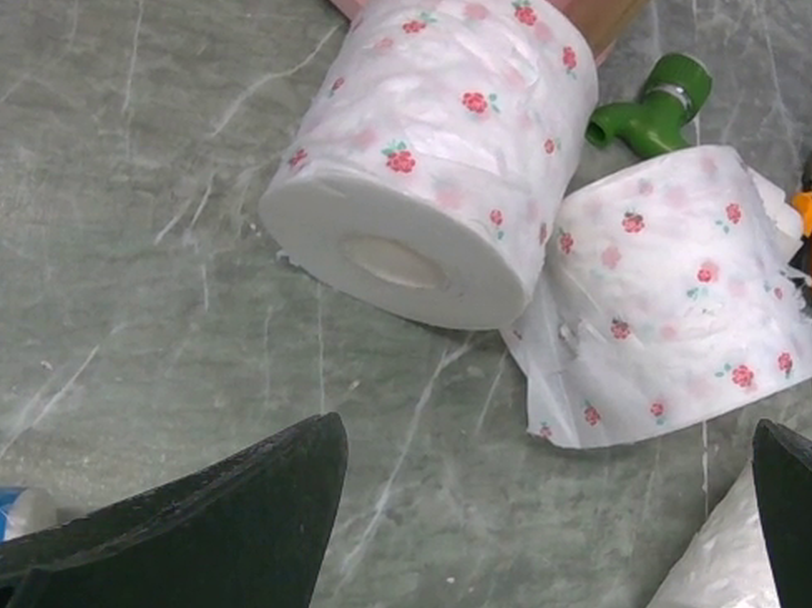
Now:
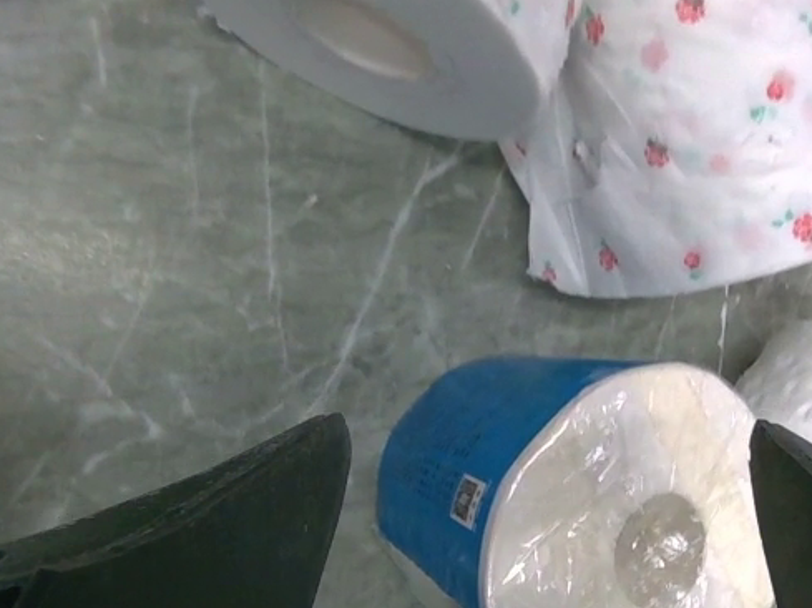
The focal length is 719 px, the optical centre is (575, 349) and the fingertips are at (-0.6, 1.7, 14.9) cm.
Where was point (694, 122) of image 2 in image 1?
[646, 303]
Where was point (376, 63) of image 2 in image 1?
[403, 280]
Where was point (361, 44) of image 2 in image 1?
[393, 267]
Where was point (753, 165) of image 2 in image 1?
[694, 331]
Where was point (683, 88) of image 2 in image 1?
[634, 279]
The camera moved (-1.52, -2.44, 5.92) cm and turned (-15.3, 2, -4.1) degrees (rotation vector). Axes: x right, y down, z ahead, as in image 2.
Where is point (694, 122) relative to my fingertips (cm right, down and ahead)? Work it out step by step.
Same point in image 1: (646, 303)
Lens distortion: small
Without the rotation = (646, 303) rotated by (15.3, -2, 4.1) degrees = (634, 107)
Shift in x = 634 - 694 = -60 px
Pixels from centre = 634 - 575 = 59 px
Depth = (focal length * move right - pixels from centre * move ahead) / shift = (719 * (-1.52) - 59 * 5.92) / (-60) = (-1092.88 - 349.28) / (-60) = -1442.16 / (-60) = 24.0 cm
Right of the camera = (x - centre x) * depth / focal length = (694 - 575) * 24.0 / 719 = 4.0 cm
Down from the camera = (y - centre y) * depth / focal length = (122 - 349) * 24.0 / 719 = -7.6 cm
Offset = (right, down, depth) - fingertips = (4.0, -7.6, 24.0) - (-0.6, 1.7, 14.9) = (4.6, -9.3, 9.1) cm
If I closed now, would that point be between the fingertips? no
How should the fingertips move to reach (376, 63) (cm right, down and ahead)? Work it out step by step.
Same point in image 1: (403, 280)
Lens distortion: small
Without the rotation = (403, 280) rotated by (15.3, -2, 4.1) degrees = (377, 60)
Shift in y = 60 - 63 = -3 px, too small to triangulate
Depth by eye ≈ 22.7 cm
Right of the camera = (x - centre x) * depth / focal length = (376 - 575) * 22.7 / 719 = -6.3 cm
Down from the camera = (y - centre y) * depth / focal length = (63 - 349) * 22.7 / 719 = -9.0 cm
Offset = (right, down, depth) - fingertips = (-6.3, -9.0, 22.7) - (-0.6, 1.7, 14.9) = (-5.7, -10.7, 7.8) cm
If I closed now, would that point be between the fingertips? no
